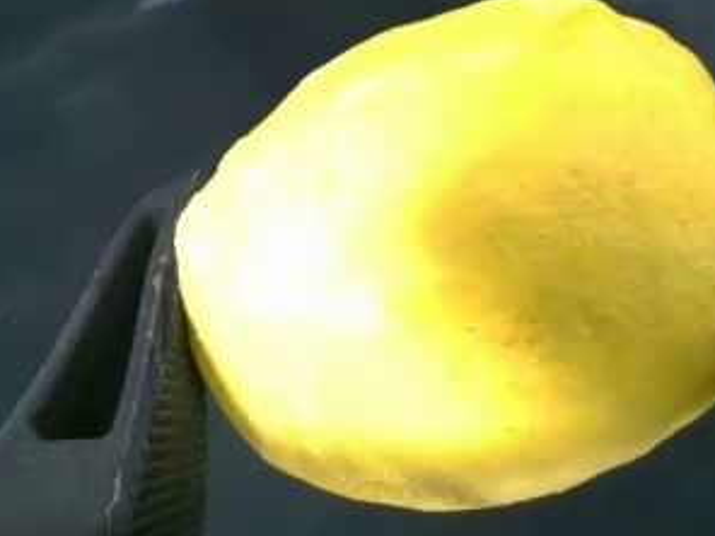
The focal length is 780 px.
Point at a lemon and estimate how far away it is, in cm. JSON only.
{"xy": [477, 240], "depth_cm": 7.7}
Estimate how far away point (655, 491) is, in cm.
21.3
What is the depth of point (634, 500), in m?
0.212
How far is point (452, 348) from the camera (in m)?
0.079
